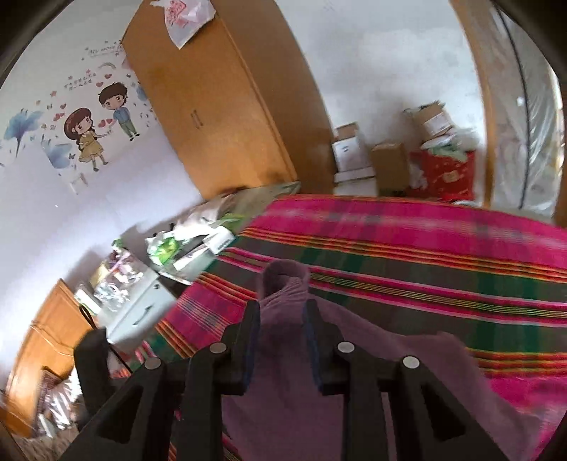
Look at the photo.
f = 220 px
Question: What's nearer the camera in this picture, the point at (168, 263) or the point at (192, 178)?
Answer: point at (168, 263)

Question: the depth at the point at (174, 212) (mm)?
Answer: 1338

Question: Find the depth of the point at (150, 135). (in mm)
Answer: 1095

